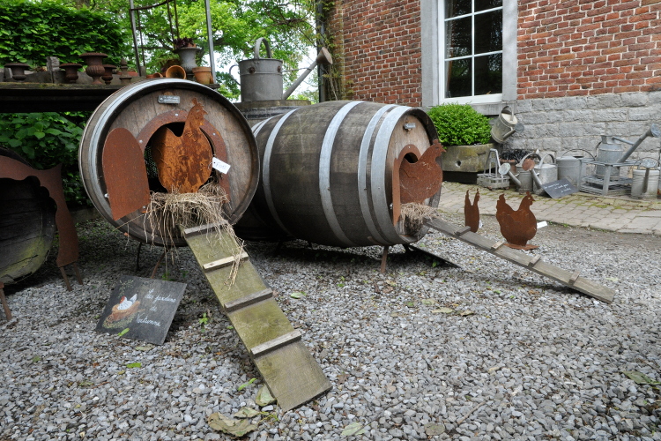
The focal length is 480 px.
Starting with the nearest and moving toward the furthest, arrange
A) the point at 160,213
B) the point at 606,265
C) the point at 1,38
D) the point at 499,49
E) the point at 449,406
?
the point at 449,406
the point at 160,213
the point at 606,265
the point at 1,38
the point at 499,49

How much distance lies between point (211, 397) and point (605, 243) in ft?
12.7

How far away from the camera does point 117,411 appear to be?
2006 mm

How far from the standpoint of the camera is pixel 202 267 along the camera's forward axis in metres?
2.68

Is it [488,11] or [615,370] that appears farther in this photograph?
[488,11]

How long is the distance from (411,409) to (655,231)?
387 centimetres

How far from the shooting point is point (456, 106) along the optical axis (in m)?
7.29

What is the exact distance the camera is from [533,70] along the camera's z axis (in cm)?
685

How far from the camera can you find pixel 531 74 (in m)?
6.88

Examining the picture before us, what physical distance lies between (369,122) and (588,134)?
464 centimetres

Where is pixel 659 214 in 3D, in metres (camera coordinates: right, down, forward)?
(3.53, -0.06, 5.09)

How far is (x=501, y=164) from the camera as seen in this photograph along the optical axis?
23.0 feet

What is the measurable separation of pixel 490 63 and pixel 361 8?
2628 millimetres

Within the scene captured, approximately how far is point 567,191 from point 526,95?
167cm

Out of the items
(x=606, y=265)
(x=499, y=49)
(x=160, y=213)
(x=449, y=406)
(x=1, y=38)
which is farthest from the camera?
(x=499, y=49)

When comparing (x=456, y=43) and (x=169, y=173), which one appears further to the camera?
(x=456, y=43)

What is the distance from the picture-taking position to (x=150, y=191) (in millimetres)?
3146

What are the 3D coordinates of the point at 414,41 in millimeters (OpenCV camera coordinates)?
(1416, -3016, 8000)

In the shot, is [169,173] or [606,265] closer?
[169,173]

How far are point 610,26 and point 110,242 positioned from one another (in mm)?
6546

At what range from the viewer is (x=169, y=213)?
293cm

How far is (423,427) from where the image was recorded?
6.10 feet

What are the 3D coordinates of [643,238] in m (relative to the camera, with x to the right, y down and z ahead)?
(2.94, 0.17, 4.46)
